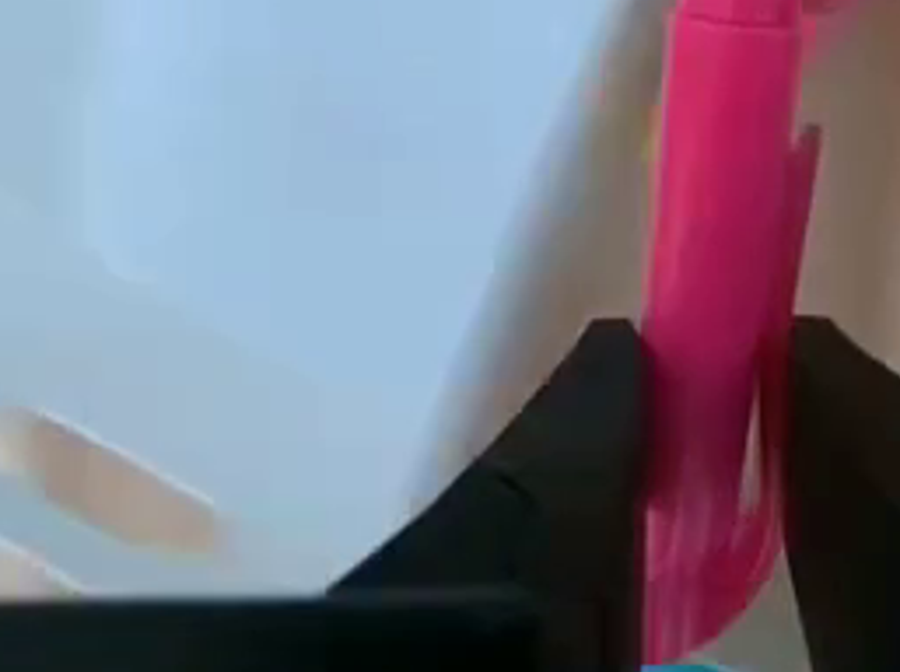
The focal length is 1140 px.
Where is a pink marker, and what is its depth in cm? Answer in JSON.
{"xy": [733, 176], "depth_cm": 9.4}
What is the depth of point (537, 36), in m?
0.24
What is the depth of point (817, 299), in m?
0.24
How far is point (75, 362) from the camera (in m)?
0.28
